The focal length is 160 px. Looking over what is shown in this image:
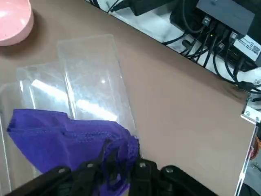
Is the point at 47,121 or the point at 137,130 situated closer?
the point at 47,121

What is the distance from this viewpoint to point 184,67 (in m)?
0.406

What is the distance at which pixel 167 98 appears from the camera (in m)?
0.384

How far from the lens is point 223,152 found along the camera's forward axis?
1.269 feet

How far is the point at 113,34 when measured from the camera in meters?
0.388

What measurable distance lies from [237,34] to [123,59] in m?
0.279

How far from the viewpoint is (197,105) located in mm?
394

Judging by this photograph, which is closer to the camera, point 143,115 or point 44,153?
point 44,153

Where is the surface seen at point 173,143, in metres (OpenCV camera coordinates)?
(0.099, 0.103, 0.369)

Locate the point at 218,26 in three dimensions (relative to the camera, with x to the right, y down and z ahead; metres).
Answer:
(0.203, -0.172, 0.368)

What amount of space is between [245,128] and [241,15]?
0.917ft

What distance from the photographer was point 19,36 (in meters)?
0.310

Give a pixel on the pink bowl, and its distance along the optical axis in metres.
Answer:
(14, 20), 0.345 metres

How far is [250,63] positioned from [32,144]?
19.81 inches

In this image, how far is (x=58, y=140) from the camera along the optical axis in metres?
0.212

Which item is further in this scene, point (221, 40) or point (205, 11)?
point (221, 40)

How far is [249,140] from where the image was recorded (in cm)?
40.5

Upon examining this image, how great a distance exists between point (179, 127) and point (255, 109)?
0.746ft
